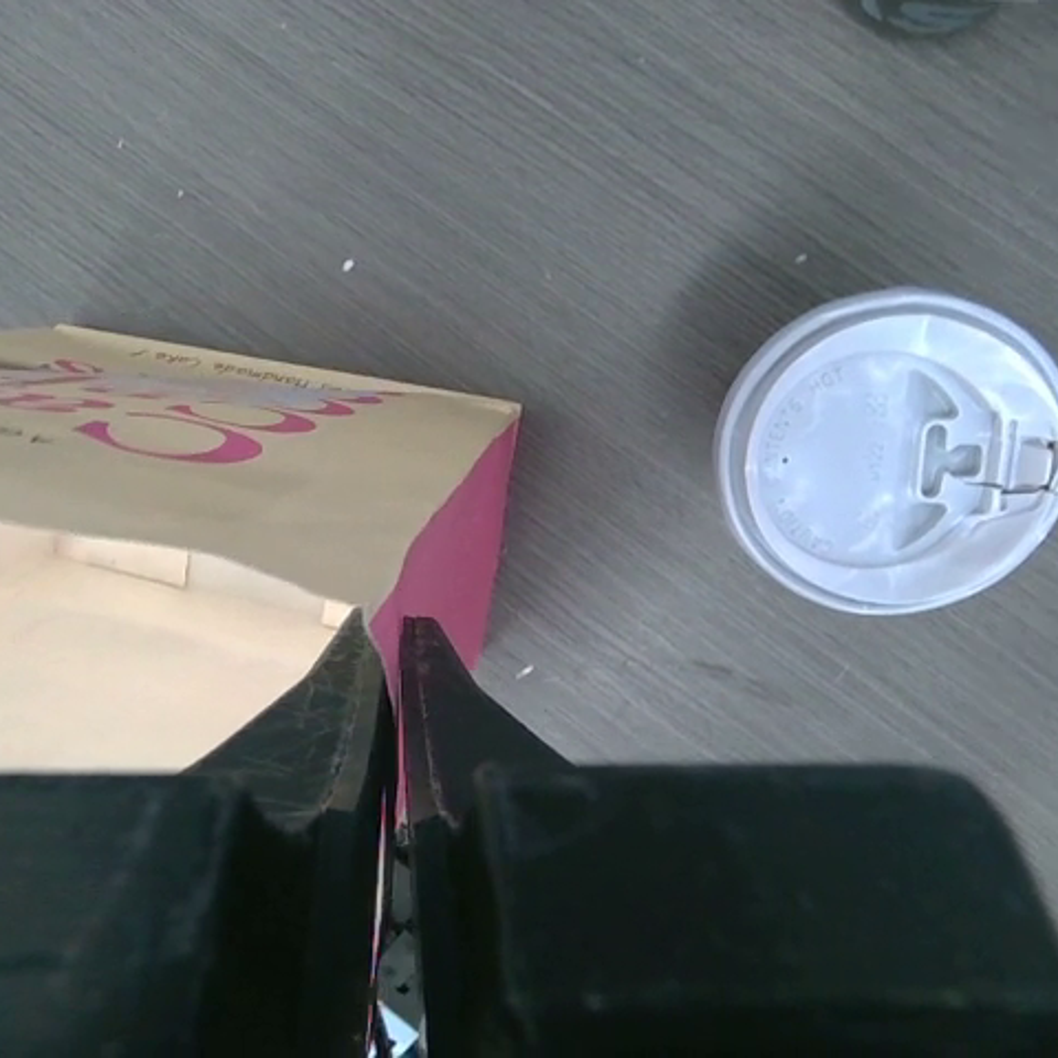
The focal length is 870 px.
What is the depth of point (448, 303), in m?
0.348
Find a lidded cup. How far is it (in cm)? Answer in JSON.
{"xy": [900, 450], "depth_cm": 23.1}
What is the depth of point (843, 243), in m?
0.309
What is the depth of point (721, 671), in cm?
35.1
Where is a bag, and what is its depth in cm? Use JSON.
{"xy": [120, 640], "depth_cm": 34.4}
